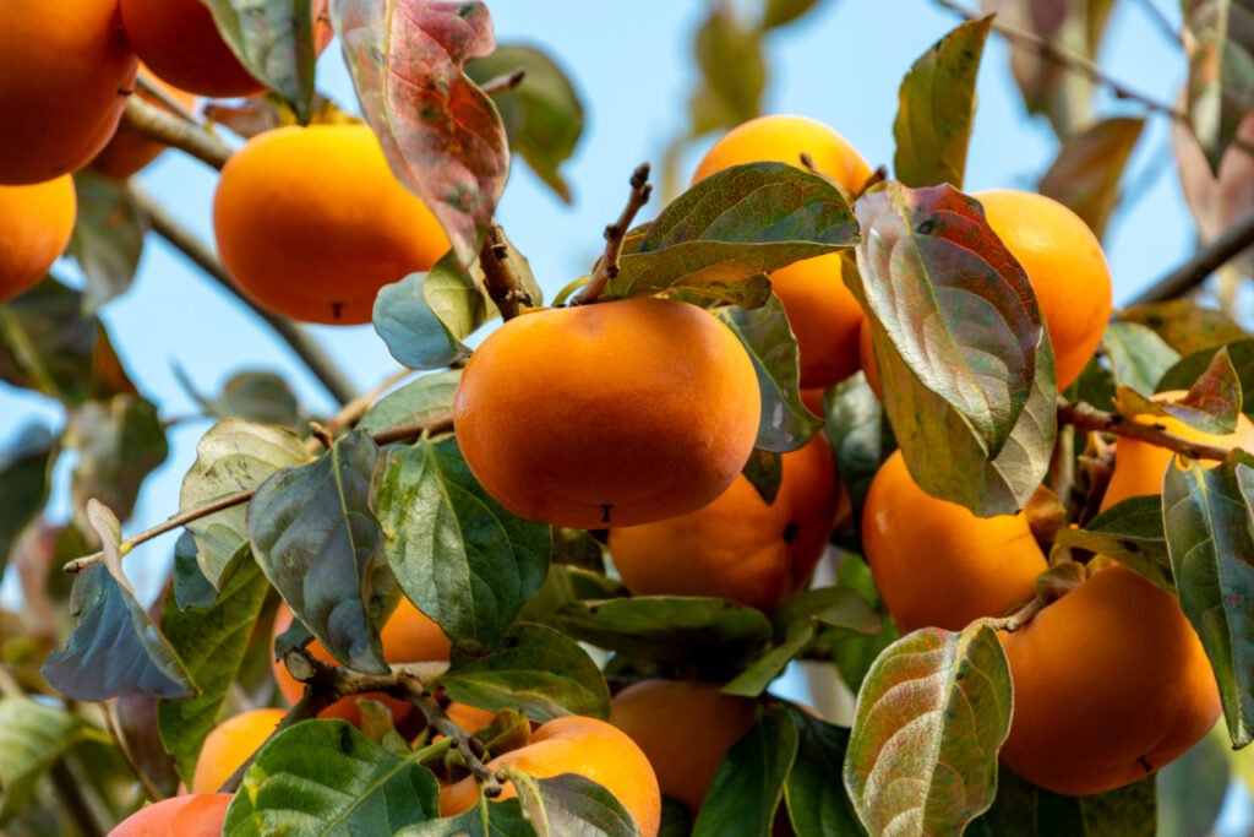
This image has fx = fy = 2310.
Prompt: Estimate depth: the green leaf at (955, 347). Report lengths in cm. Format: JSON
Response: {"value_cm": 56.9}

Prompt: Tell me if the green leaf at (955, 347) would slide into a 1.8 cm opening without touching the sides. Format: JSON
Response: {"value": false}

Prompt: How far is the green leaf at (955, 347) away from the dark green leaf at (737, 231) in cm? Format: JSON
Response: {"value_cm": 6.5}

